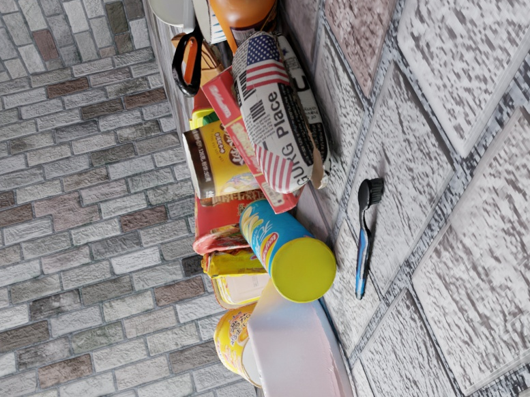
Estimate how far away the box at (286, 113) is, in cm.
58.6
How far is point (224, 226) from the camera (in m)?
0.891
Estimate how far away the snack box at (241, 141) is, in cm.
65.4
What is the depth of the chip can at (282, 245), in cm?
76.1
